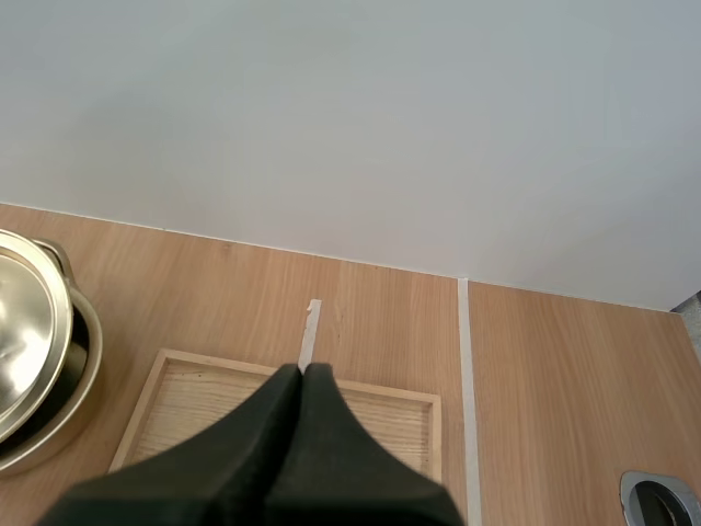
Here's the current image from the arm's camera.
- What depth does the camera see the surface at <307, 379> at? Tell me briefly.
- Roughly 4.2 inches from the viewpoint.
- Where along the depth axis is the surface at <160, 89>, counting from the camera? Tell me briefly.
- Roughly 13.2 inches from the viewpoint.
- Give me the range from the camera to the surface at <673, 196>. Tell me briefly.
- 14.4 inches, roughly.
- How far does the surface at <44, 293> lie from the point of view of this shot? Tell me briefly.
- About 12.7 inches from the camera.
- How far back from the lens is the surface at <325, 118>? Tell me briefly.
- 13.5 inches or so.
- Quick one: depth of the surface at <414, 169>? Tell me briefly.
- Estimated at 14.7 inches.
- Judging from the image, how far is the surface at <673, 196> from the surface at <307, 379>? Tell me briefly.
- approx 15.7 inches
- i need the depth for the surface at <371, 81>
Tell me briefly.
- 12.3 inches, roughly.
